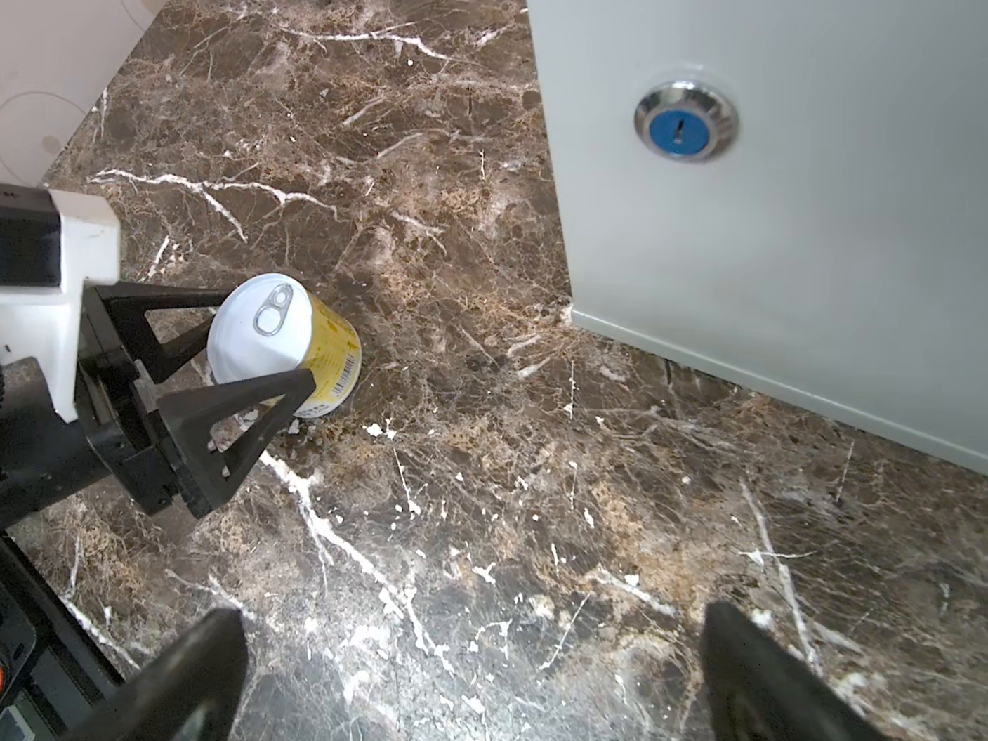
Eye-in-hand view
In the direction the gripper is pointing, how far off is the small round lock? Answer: 73 millimeters.
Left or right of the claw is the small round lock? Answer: Right.
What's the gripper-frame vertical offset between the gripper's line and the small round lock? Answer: Up: 85 millimeters.
